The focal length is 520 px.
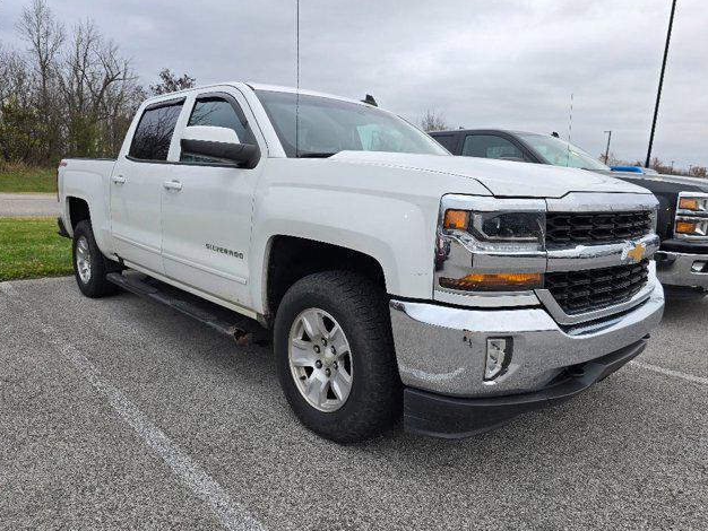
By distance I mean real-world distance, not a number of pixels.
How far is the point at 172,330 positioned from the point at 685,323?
4876 millimetres

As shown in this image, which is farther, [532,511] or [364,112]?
[364,112]

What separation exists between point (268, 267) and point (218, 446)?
978 mm

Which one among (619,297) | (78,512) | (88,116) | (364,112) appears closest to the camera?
(78,512)

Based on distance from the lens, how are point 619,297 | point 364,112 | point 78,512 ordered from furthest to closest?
point 364,112, point 619,297, point 78,512

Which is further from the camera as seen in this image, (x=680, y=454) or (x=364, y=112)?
(x=364, y=112)

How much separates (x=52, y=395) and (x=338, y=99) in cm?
272

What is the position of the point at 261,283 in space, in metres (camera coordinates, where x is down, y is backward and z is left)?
(0.10, -2.96, 0.52)

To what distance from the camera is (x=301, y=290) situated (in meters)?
2.67

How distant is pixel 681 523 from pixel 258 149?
2.69 meters

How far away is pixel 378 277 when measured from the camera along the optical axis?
8.46ft

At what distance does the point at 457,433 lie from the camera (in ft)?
7.18

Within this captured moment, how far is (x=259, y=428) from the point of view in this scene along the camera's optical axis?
9.20 feet

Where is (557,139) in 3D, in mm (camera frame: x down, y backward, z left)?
(-1617, -6684, -2603)

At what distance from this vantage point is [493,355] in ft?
6.83

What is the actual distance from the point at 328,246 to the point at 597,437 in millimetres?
1785

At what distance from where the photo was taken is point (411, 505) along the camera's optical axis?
2.20m

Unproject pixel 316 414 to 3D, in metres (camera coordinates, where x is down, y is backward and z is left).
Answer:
(0.76, -2.68, 0.19)

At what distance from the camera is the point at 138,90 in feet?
106

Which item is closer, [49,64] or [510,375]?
[510,375]

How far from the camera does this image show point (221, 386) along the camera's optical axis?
3332 mm

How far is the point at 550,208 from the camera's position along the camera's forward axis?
7.04 feet

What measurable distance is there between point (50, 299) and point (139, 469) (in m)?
3.58
